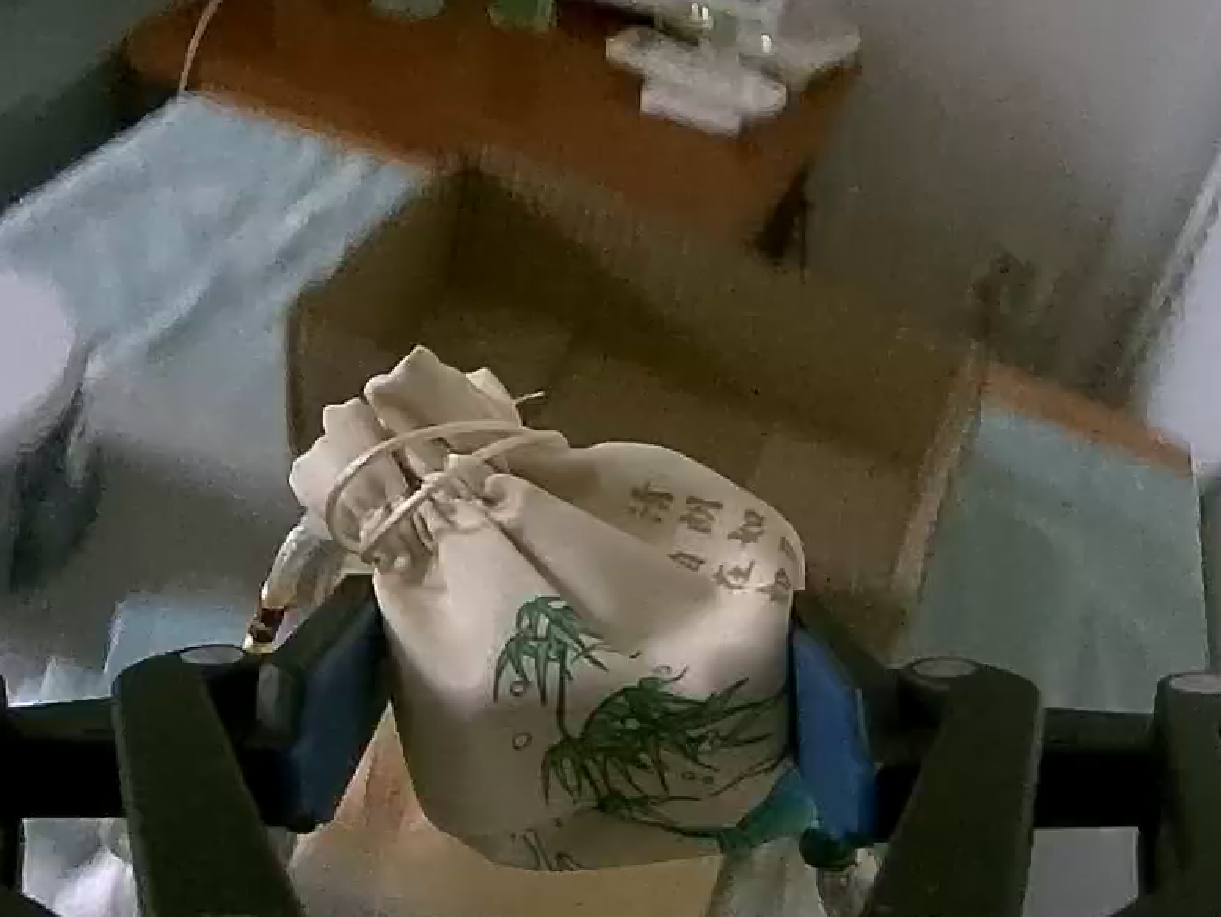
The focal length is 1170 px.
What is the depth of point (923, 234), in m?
1.081
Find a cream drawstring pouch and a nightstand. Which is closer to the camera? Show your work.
Cream drawstring pouch: pixel (584, 611), depth ≈ 11.8 cm
Nightstand: pixel (452, 87), depth ≈ 79.9 cm
Compare the depths: 11.8 < 79.9
Closer to the camera: cream drawstring pouch
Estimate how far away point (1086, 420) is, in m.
0.516
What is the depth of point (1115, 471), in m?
0.488
